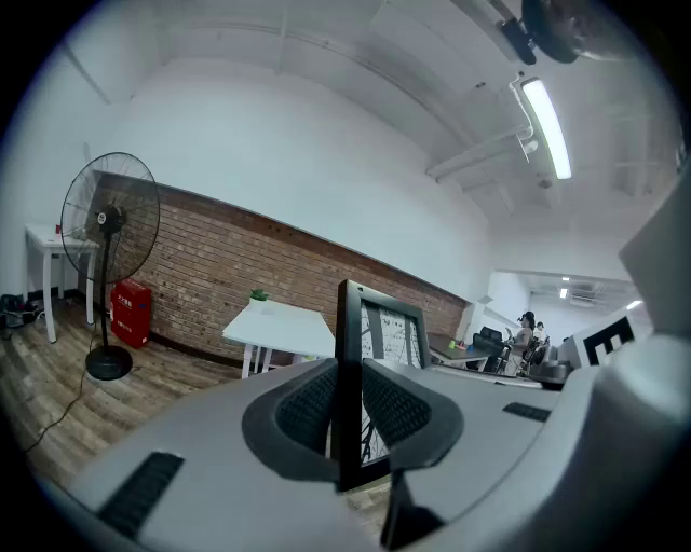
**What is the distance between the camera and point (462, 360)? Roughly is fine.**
1.3 metres

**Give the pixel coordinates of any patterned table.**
patterned table not visible

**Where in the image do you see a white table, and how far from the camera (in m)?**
(280, 322), 1.0 metres

